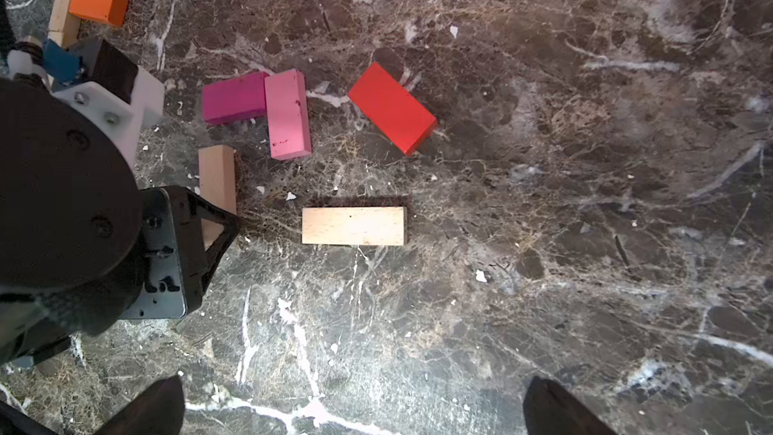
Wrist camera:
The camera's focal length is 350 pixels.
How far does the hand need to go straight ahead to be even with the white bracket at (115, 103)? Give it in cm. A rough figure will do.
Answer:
13
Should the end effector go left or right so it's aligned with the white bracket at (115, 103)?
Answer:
left
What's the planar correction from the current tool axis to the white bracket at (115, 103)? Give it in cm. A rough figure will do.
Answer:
left: 13; up: 4
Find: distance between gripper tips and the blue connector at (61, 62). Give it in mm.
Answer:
206
